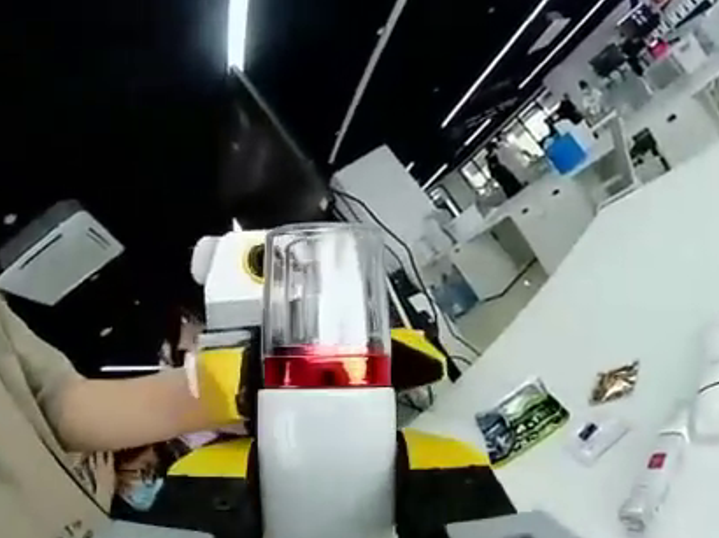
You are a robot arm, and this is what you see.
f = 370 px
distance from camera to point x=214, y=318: 8.6 inches
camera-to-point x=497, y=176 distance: 180.2 inches
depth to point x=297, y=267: 3.9 inches
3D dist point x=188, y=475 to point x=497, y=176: 198.7 inches
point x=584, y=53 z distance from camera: 161.7 inches
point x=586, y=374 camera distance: 17.0 inches
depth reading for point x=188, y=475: 2.9 inches
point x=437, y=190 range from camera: 229.0 inches
